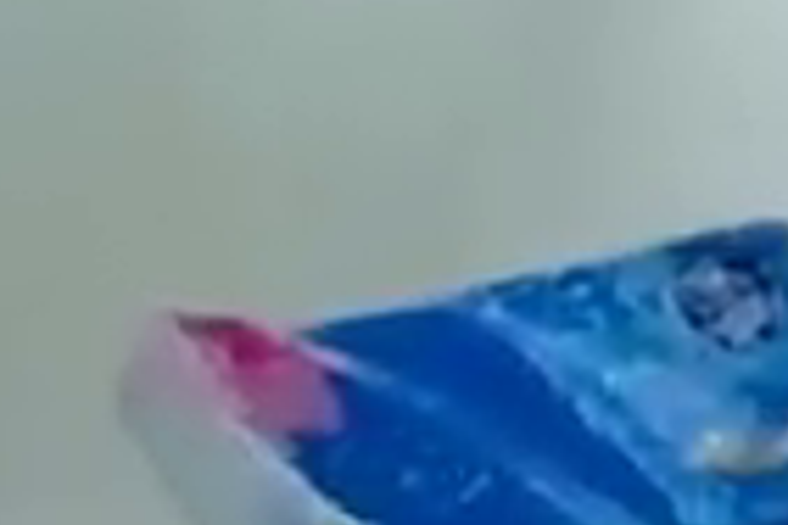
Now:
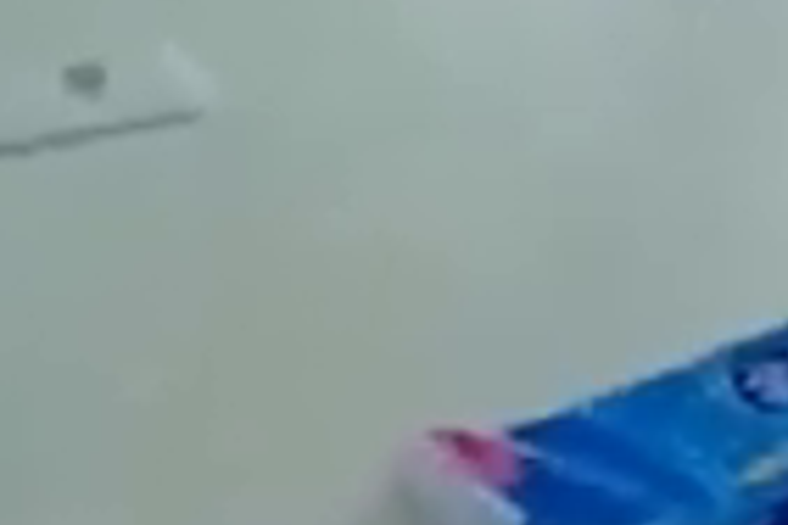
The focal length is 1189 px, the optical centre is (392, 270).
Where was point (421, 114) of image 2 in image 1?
[218, 29]
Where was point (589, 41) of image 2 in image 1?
out of view
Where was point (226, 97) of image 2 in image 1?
out of view
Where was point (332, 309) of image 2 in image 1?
[76, 260]
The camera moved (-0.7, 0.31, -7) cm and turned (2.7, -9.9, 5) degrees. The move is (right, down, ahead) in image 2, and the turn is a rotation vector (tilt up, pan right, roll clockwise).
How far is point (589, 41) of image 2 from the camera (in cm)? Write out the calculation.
Same point in image 1: out of view, so can't triangulate
Depth by eye: about 47.7 cm
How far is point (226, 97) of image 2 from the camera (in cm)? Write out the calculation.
Same point in image 1: out of view, so can't triangulate
Depth by eye: about 41.3 cm
